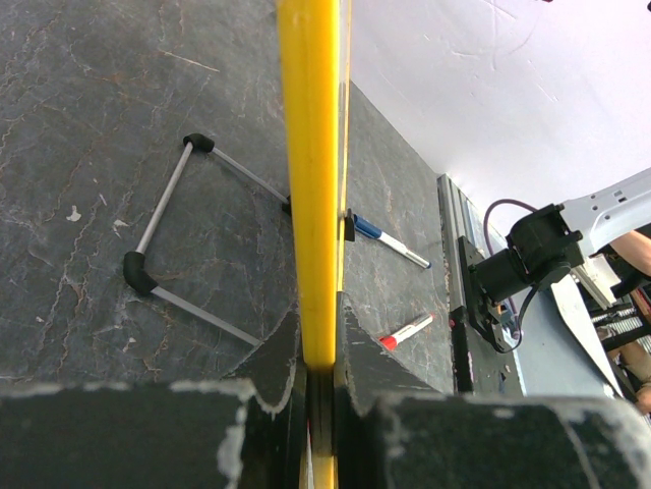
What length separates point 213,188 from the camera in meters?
0.332

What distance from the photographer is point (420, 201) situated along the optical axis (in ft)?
2.244

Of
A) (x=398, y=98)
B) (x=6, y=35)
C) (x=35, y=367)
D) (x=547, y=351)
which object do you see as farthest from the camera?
(x=398, y=98)

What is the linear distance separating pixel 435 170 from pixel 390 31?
276mm

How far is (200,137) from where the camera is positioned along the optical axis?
347 mm

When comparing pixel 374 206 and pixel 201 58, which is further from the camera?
pixel 374 206

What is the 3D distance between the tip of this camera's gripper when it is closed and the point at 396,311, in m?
0.301

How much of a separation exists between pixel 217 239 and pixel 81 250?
0.306 ft

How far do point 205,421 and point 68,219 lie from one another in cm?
23.8

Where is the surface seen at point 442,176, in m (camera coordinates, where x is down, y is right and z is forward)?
(-0.132, 0.230, 0.860)

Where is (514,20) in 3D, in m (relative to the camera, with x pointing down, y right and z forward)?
(-0.358, 0.302, 0.700)

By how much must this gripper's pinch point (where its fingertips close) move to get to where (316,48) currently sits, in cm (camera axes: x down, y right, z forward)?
(-4.2, 0.0, -9.8)

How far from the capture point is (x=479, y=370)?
490 mm

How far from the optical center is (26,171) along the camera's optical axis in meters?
0.230

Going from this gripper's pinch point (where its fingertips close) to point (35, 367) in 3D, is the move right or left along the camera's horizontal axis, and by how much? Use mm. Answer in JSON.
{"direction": "left", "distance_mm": 122}

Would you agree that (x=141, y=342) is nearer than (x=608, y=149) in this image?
Yes

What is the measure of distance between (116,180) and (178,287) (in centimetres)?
7.7

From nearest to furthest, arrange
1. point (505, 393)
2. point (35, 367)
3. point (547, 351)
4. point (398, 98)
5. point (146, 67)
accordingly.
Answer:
point (35, 367) < point (146, 67) < point (505, 393) < point (547, 351) < point (398, 98)

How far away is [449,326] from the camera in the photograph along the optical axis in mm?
512

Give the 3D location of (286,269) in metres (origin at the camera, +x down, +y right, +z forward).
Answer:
(0.020, -0.031, 0.346)

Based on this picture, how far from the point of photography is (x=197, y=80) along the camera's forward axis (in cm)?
39.9

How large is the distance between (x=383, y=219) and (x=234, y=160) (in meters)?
0.226

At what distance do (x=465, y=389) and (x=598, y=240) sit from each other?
0.263 metres

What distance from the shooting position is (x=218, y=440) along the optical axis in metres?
0.032

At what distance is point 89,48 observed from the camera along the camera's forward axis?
31.5 cm

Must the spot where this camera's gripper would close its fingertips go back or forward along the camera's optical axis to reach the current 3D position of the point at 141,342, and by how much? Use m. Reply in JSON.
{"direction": "forward", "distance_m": 0.077}

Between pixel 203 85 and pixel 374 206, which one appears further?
pixel 374 206
